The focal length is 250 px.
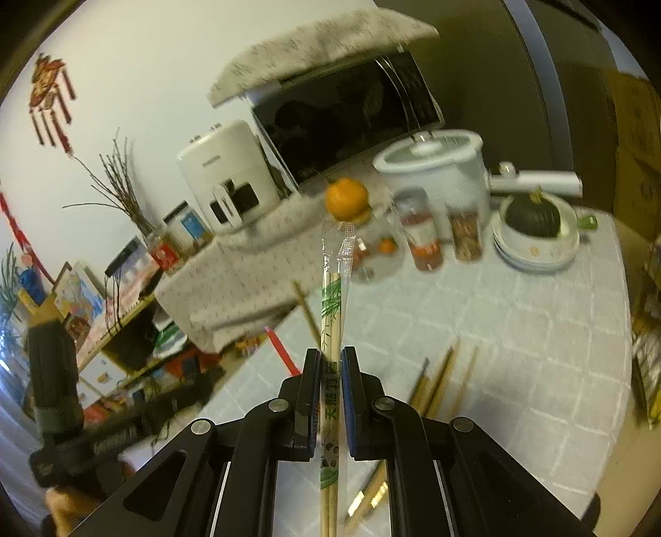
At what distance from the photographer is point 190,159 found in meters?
0.53

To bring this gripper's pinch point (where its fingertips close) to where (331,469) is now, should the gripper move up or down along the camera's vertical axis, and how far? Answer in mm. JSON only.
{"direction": "down", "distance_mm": 57}

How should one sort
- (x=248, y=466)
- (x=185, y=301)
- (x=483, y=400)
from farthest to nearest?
1. (x=185, y=301)
2. (x=483, y=400)
3. (x=248, y=466)

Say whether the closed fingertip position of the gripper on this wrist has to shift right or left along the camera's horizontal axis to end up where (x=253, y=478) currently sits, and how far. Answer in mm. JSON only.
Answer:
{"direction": "left", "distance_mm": 21}

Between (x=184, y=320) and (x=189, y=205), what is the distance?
0.37m

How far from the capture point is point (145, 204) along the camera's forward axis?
754mm

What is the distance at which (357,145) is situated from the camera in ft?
1.81

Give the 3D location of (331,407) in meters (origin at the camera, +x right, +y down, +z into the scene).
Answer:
(0.000, 0.055, 0.111)

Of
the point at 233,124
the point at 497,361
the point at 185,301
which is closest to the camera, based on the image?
the point at 497,361

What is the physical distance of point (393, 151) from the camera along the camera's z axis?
0.49m

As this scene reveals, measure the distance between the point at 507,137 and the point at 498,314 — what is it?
1.920ft

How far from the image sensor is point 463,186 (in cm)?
37.3

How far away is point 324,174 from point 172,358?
90.2cm

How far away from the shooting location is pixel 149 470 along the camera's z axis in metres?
0.04

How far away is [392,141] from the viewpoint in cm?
56.3

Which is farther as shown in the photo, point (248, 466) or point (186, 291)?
point (186, 291)

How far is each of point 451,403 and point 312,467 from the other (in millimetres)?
198

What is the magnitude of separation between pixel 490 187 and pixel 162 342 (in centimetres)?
107.6

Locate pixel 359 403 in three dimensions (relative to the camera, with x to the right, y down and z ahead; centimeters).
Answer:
(0.9, 3.8, 8.0)

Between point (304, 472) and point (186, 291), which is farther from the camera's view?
point (186, 291)

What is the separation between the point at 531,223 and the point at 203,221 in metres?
0.83

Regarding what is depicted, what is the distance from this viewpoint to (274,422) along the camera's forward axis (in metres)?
0.07

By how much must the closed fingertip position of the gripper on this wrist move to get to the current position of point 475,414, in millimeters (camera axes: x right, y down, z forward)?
(168, 110, 111)

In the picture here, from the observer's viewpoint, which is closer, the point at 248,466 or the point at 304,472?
the point at 248,466

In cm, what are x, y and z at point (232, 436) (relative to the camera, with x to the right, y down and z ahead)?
(-3.2, 4.7, 6.8)

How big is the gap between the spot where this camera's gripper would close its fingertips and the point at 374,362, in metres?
0.25

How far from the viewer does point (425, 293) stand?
412mm
